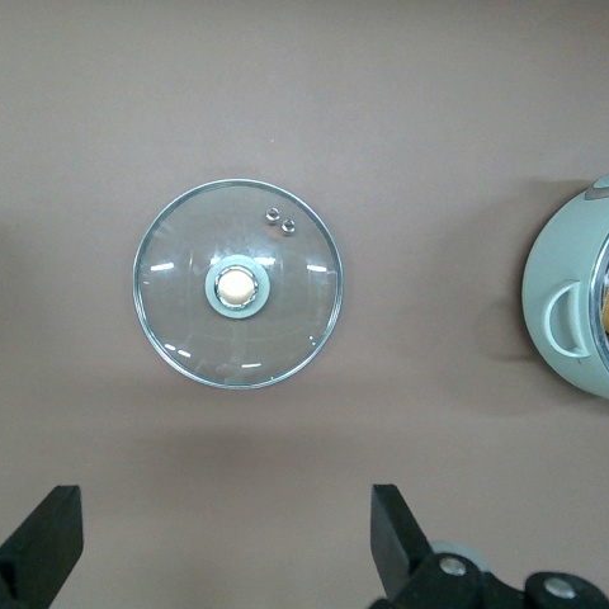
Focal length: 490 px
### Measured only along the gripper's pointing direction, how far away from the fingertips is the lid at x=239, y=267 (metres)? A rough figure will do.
0.36

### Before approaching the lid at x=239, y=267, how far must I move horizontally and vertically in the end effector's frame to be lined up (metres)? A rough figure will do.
left: 0.01, up: 0.08

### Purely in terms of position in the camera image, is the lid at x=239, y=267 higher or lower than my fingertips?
Higher

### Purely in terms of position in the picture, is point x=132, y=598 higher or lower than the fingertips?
Lower

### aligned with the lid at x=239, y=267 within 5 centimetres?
No

